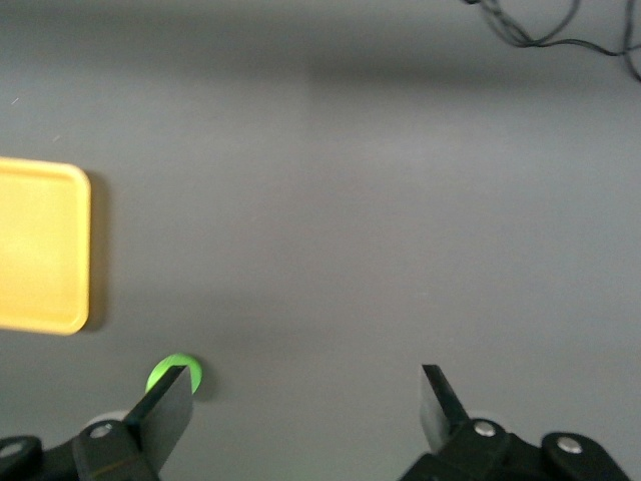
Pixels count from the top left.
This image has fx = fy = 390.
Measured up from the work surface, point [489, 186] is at 0.0 inches.
